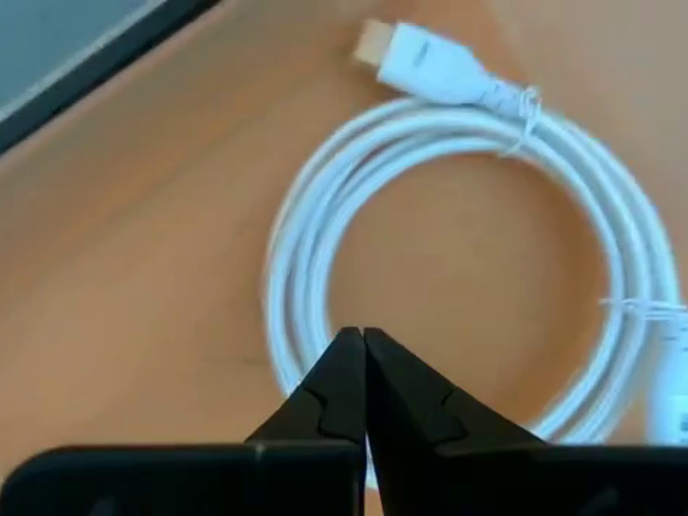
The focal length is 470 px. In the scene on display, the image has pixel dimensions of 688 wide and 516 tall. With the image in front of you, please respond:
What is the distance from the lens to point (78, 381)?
15.1 cm

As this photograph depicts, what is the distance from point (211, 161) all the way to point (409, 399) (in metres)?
0.111

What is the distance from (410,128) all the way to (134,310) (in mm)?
109

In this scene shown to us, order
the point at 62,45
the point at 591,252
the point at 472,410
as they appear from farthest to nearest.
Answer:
1. the point at 591,252
2. the point at 62,45
3. the point at 472,410

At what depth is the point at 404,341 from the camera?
0.549 ft

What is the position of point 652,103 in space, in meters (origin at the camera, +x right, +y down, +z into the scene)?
(0.116, -0.058, 0.181)

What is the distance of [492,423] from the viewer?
64 millimetres

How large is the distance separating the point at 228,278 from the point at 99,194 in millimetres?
50

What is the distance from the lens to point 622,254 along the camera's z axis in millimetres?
156

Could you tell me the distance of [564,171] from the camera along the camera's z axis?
0.511 ft

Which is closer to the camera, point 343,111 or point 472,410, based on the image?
point 472,410

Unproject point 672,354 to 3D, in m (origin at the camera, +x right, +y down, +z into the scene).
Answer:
(0.101, 0.030, 0.148)

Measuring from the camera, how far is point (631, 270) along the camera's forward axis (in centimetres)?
15.5

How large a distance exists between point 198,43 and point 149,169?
0.044m

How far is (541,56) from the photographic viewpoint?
6.69 inches

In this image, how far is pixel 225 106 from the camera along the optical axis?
0.494ft

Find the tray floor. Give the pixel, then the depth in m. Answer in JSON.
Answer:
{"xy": [112, 330], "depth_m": 0.151}

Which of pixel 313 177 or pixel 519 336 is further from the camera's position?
pixel 519 336

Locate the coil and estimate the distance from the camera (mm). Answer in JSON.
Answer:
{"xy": [483, 273], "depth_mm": 170}
